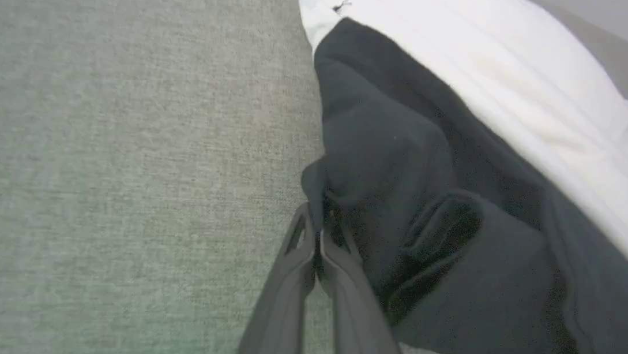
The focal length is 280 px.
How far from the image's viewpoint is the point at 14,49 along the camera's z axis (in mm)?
117

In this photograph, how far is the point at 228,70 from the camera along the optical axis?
5.48 inches

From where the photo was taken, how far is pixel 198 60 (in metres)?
0.137

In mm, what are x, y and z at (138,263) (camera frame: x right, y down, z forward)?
(-63, 31, 104)

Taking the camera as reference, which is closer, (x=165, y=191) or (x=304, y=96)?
(x=165, y=191)

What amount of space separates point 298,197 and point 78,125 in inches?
3.65

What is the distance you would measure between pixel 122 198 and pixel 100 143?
0.025m

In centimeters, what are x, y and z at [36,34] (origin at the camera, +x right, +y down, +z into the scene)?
(-12.3, -6.3, 12.2)

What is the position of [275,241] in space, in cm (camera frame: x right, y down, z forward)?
(-1.6, 2.7, 11.9)

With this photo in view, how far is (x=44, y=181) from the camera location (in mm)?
104

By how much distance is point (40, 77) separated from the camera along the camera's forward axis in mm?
116

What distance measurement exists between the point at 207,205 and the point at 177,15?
102mm

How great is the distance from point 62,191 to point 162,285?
0.166 feet

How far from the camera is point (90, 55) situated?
12.5cm

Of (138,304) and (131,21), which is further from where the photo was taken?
(131,21)

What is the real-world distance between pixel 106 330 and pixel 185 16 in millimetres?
143

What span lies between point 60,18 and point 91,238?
0.106 metres

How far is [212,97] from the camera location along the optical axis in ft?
0.432

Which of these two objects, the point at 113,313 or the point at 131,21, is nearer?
the point at 113,313

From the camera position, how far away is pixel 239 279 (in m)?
0.111

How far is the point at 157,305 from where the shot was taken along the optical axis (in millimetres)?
102
